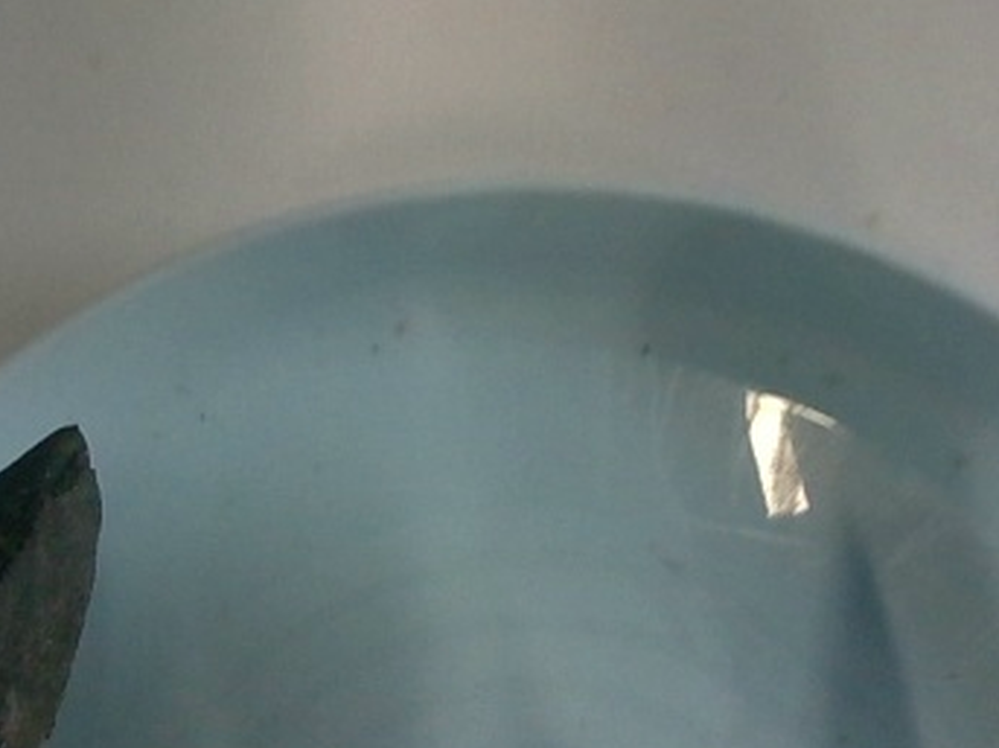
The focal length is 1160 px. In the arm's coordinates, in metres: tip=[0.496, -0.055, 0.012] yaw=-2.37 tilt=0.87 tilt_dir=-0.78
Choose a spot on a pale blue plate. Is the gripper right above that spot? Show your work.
Pale blue plate: at (479, 502)
Where the gripper would land: (556, 507)
Gap right in the picture ≈ -0.009 m
Gap up in the picture ≈ 0.001 m
Picture right, in the arm's axes = (cos(yaw), sin(yaw)) = (cos(-2.37), sin(-2.37)) = (-0.717, -0.697)
Picture up, in the arm's axes = (-sin(yaw), cos(yaw)) = (0.697, -0.717)
Move = gap right × picture right + gap up × picture up = -0.009 × (-0.717, -0.697) + 0.001 × (0.697, -0.717) = (0.007, 0.006) m
Goal = tip + move = (0.496, -0.055) + (0.007, 0.006) = (0.503, -0.049) m
Distance to move = √(0.007² + 0.006²) = 0.009 m
Lined up (within 0.02 m)? 0.009 < 0.02, so yes
